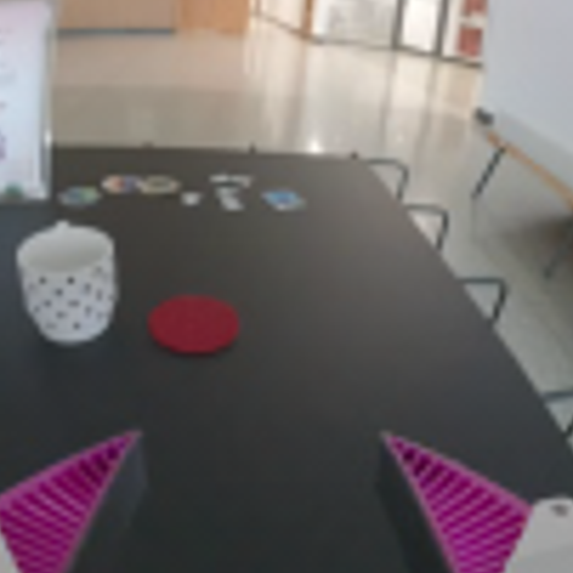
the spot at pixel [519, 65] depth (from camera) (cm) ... 284.6
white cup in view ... Yes.
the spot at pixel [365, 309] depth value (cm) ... 54.9
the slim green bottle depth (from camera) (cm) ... Slim green bottle not found.
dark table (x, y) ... [280, 473]
